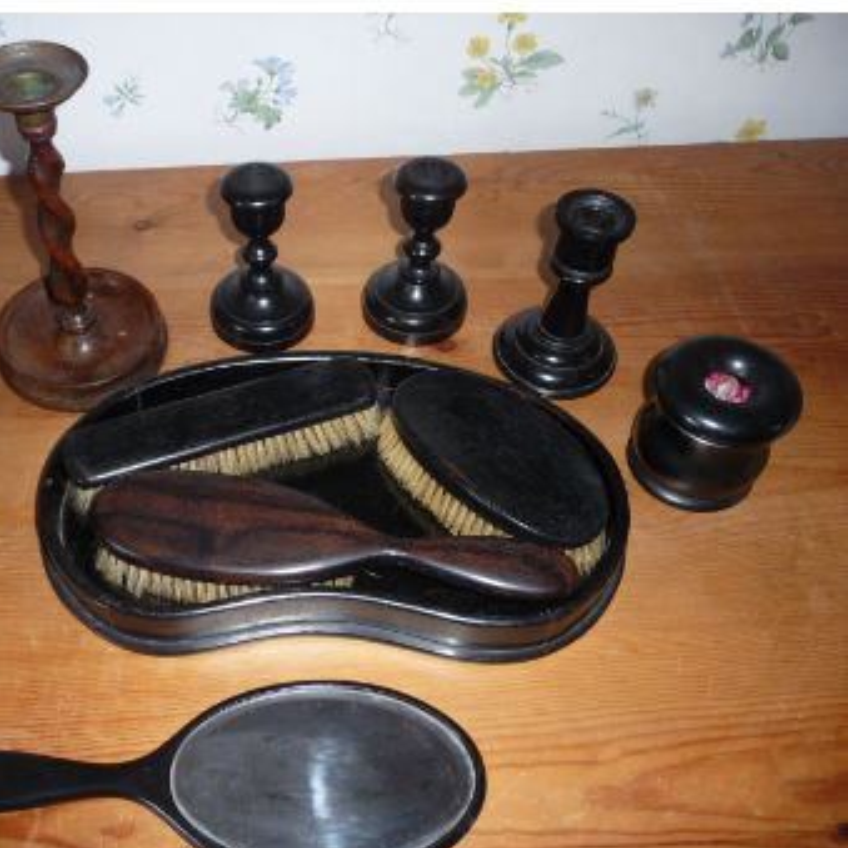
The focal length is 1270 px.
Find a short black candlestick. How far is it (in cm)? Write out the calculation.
Pixel: (564, 316)
Opposite edges: (544, 393), (604, 191)
Span in the image = sqrt((604 - 544)**2 + (393 - 191)**2) = 211 px
Physical span ~ 11.5 cm
Depth = focal length * physical span / span in the image = 1270 * 11.5 / 211 = 69.2 cm
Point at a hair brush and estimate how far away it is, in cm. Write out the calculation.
Pixel: (283, 541)
Opposite edges: (93, 526), (574, 571)
Span in the image = sqrt((574 - 93)**2 + (571 - 526)**2) = 483 px
Physical span ~ 22.5 cm
Depth = focal length * physical span / span in the image = 1270 * 22.5 / 483 = 59.2 cm
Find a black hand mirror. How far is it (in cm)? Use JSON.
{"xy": [271, 784], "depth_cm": 56.2}
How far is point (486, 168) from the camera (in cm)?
80.8
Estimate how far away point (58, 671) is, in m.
0.603
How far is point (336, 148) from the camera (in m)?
0.819
